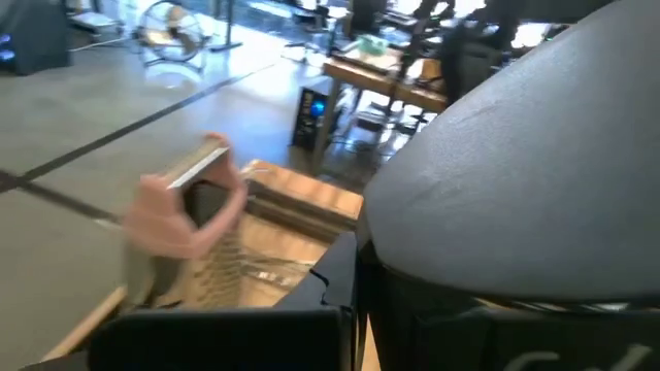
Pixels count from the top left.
Does point (242, 52) fall at a range of less than 9.3 meters from the camera? Return a boolean.
true
What is the depth value of point (96, 98)? Give it in m.
2.56 meters
How far does the camera sit from point (349, 110)? Give it in m.
2.88 meters
Is the distance from the camera to point (207, 233) greater than the distance to point (264, 132)? Return a boolean.
false
Q: distance between point (207, 233) and point (242, 52)? Give it in m.
4.63 meters
